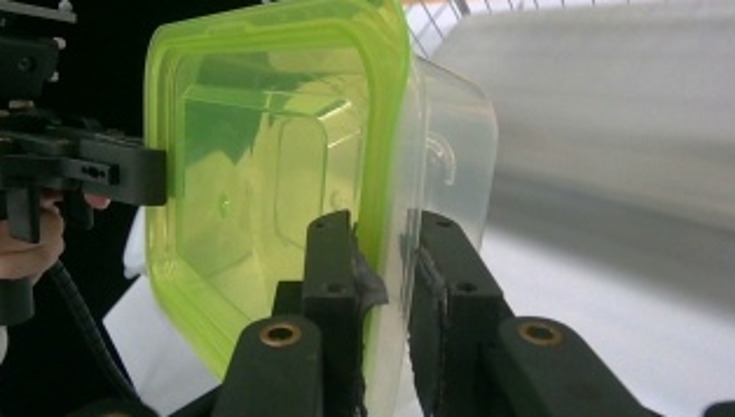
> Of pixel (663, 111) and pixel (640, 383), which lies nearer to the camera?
pixel (640, 383)
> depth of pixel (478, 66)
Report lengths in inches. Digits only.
17.1
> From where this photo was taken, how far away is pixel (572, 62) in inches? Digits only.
14.7
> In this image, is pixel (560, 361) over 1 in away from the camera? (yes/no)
Yes.
